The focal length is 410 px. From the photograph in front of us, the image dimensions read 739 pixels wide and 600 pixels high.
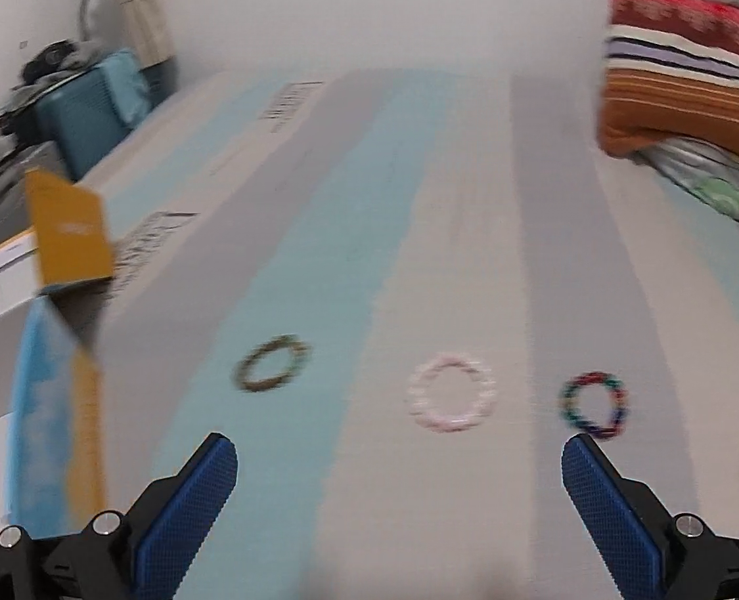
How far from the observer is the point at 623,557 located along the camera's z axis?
60 mm

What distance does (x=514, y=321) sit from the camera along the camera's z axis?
0.37 metres

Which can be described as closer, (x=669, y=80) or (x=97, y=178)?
(x=669, y=80)

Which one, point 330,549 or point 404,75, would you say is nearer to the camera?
point 330,549

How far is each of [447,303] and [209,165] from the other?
1.896 ft

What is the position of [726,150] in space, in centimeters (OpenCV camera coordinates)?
(62.9, -28.9, 47.8)

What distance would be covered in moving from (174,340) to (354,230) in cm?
25.4

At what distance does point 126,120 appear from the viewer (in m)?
0.98

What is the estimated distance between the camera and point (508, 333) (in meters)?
0.36

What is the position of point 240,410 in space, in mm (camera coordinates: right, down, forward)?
(-111, 92, 322)

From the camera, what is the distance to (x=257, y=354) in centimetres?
36.5

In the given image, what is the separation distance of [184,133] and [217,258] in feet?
1.90

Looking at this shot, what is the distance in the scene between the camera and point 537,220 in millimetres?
506

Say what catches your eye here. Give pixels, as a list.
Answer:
- pink bracelet (450, 392)
- brown-green bracelet (271, 363)
- multicoloured bracelet (596, 404)

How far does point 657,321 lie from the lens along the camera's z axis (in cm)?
35.6

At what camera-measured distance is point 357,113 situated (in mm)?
812

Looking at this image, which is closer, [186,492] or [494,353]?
[186,492]

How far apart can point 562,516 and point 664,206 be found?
0.57 meters
